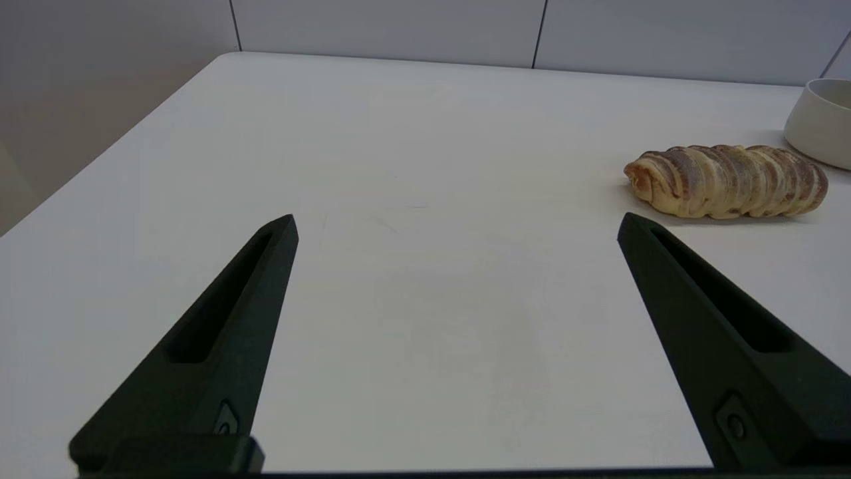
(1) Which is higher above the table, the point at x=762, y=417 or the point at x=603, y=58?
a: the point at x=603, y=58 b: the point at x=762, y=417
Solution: b
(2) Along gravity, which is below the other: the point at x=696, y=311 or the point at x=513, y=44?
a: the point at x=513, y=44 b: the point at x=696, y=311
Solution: a
